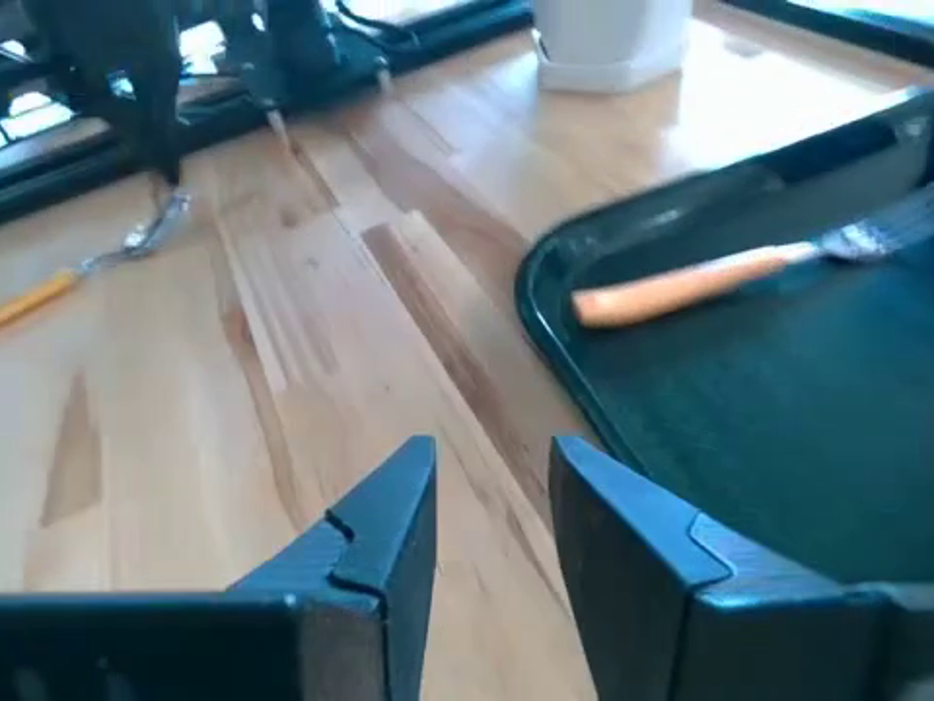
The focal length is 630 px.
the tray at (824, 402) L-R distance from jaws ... right by 16 cm
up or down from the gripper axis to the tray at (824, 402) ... down
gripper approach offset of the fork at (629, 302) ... 21 cm
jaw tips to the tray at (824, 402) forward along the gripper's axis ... 15 cm
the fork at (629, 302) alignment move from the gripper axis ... right by 8 cm, down by 3 cm
